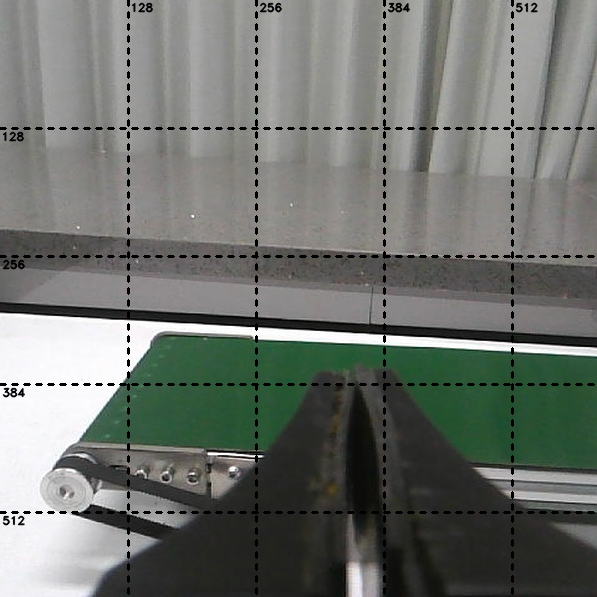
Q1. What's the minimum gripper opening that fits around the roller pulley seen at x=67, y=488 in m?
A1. Approx. 0.028 m.

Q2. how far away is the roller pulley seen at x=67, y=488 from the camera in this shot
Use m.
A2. Approx. 0.321 m.

